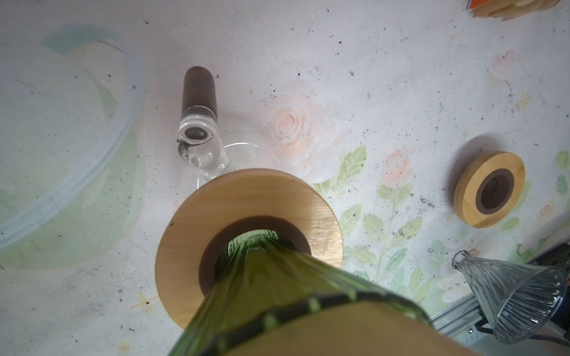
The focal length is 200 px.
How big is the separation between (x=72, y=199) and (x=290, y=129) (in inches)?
8.63

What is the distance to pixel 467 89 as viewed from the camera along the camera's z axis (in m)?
0.255

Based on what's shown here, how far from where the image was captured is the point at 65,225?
193mm

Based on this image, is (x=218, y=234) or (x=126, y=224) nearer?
(x=218, y=234)

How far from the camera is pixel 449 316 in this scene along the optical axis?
1.254 feet

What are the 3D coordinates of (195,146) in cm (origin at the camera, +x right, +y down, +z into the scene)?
(-4.4, -1.5, 10.0)

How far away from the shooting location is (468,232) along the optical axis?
329 millimetres

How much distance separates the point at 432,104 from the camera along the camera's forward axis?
9.81 inches

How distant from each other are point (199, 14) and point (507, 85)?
1.221 ft

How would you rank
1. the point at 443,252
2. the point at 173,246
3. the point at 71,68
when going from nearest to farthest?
1. the point at 173,246
2. the point at 71,68
3. the point at 443,252

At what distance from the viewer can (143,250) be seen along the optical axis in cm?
21.7

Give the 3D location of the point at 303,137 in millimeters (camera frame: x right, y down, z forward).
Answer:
(19, -42, 223)

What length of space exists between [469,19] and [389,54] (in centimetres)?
10.4

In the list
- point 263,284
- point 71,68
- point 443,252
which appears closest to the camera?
point 263,284

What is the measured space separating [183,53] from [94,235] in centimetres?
18.9

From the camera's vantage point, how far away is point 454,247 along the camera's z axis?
33.2 cm

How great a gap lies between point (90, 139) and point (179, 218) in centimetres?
16.0

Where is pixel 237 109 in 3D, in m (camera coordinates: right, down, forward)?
(-0.048, -0.064, 0.199)

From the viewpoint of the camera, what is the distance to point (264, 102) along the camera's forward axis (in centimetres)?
20.3

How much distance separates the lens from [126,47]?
16.5 cm

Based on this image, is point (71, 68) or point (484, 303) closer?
point (71, 68)

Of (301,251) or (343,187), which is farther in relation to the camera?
(343,187)

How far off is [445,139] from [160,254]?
327mm
